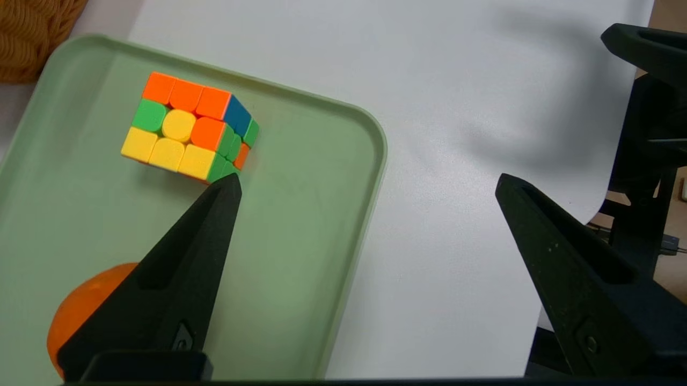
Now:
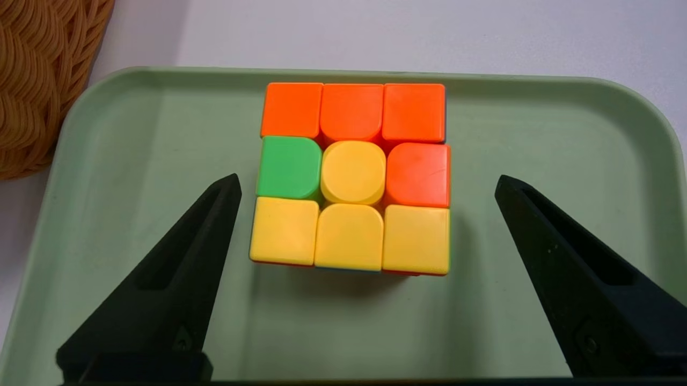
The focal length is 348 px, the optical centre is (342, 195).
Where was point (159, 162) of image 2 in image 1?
[105, 96]
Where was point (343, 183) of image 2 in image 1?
[171, 129]
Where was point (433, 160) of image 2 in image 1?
[216, 128]
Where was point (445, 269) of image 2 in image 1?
[204, 178]
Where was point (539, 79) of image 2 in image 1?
[330, 100]
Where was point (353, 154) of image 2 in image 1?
[180, 116]
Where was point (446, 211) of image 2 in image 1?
[213, 153]
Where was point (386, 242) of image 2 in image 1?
[182, 160]
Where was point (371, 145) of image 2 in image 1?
[190, 114]
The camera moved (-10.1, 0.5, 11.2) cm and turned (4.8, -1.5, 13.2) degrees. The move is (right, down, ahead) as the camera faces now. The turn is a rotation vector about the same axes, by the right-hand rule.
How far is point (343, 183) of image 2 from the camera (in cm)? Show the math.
In image 1: (171, 129)
Lens distortion: small
With the camera's turn undone = (171, 129) rotated by (-4.8, 1.5, -13.2) degrees = (176, 198)
Shift in x = 176 - 343 = -167 px
Pixels from centre = 176 - 342 = -166 px
Depth = (focal length * move right - pixels from centre * move ahead) / shift = (348 * (-10.1) - (-166) * 11.2) / (-167) = (-3514.8 - (-1859.2)) / (-167) = -1655.6 / (-167) = 9.9 cm
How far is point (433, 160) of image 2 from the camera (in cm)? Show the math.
In image 1: (216, 128)
Lens distortion: small
With the camera's turn undone = (216, 128) rotated by (-4.8, 1.5, -13.2) degrees = (219, 187)
Shift in x = 219 - 433 = -214 px
Pixels from centre = 219 - 342 = -123 px
Depth = (focal length * move right - pixels from centre * move ahead) / shift = (348 * (-10.1) - (-123) * 11.2) / (-214) = (-3514.8 - (-1377.6)) / (-214) = -2137.2 / (-214) = 10.0 cm
